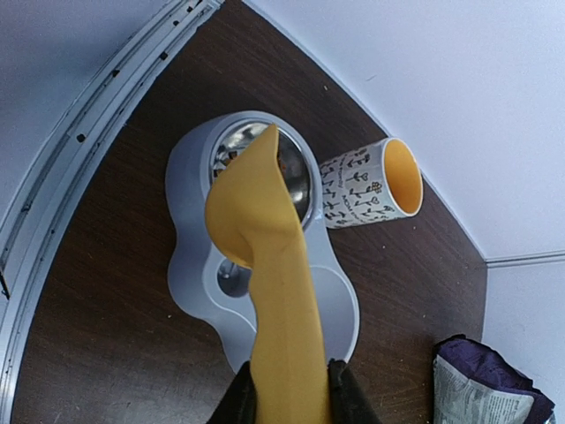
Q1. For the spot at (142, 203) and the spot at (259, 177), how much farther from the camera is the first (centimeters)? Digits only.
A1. 10.8

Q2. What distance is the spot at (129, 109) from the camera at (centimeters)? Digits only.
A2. 24.2

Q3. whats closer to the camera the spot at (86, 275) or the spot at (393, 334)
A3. spot at (86, 275)

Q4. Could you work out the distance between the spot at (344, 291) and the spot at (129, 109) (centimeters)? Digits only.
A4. 29.3

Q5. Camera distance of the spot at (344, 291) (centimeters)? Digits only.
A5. 32.1

